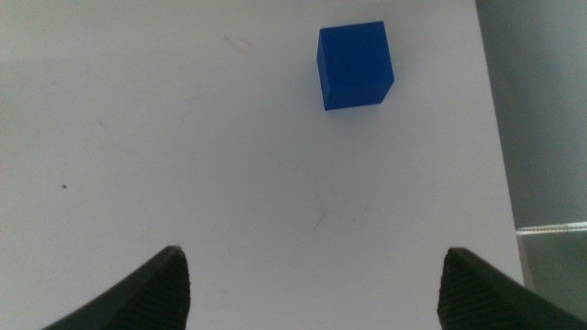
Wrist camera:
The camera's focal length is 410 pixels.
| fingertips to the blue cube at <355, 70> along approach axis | 22 centimeters. |
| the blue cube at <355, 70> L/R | Right. |
